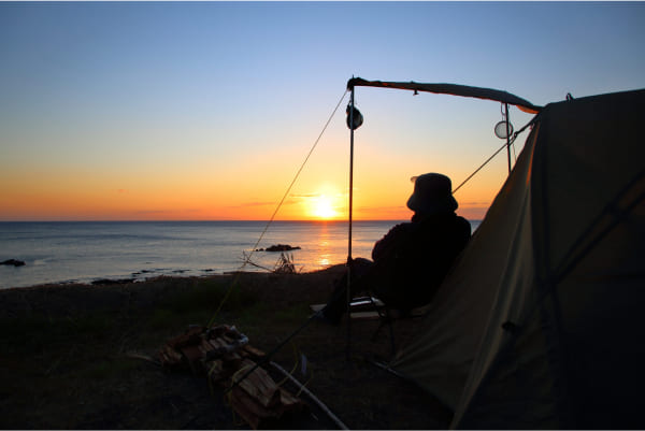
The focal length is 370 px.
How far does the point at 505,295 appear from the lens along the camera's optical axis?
7.94 feet

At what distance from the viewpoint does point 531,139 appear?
282cm

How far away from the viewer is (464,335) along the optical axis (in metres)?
2.98

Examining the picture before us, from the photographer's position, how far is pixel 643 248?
2172 millimetres

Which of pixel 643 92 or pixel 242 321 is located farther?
pixel 242 321

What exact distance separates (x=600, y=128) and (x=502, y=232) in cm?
98

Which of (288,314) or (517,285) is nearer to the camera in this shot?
(517,285)

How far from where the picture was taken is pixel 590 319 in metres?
2.12

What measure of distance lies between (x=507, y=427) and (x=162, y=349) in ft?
11.2

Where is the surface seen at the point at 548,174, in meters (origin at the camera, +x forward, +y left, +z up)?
(2.59, -1.61, 0.29)

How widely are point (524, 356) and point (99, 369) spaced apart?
3.87 meters

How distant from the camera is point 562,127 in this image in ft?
8.94

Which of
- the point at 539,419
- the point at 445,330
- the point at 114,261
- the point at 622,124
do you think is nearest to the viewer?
the point at 539,419

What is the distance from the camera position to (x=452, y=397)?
9.48 ft

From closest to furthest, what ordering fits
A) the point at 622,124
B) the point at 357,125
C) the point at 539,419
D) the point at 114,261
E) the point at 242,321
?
the point at 539,419
the point at 622,124
the point at 357,125
the point at 242,321
the point at 114,261

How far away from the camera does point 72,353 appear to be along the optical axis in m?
4.30

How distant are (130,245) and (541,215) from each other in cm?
4509

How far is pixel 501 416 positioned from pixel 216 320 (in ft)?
15.3

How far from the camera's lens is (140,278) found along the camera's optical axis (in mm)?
18094

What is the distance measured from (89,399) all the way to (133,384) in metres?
0.37

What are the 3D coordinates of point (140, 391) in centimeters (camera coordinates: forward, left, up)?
(327, 163, -158)

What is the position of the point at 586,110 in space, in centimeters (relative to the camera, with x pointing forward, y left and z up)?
(272, -196, 78)

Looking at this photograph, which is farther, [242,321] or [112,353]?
[242,321]
